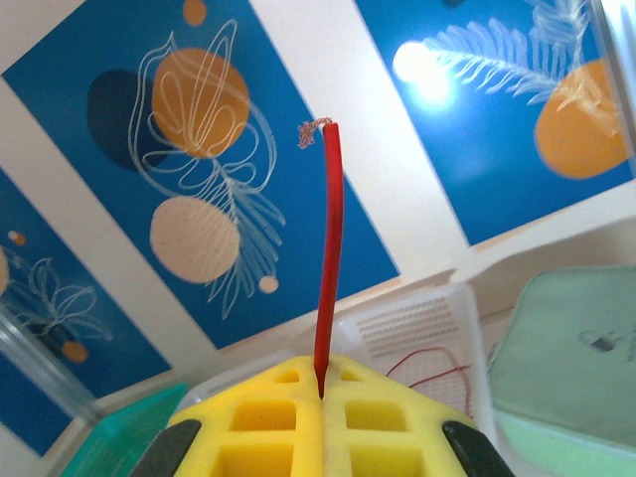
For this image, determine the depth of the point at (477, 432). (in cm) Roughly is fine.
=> 6 centimeters
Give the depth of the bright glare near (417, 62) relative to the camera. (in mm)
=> 543 millimeters
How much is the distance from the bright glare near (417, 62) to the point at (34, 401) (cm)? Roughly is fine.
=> 102 centimeters
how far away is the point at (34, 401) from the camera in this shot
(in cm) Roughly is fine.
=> 85 centimeters
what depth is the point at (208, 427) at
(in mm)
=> 62 millimeters
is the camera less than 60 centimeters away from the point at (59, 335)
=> no
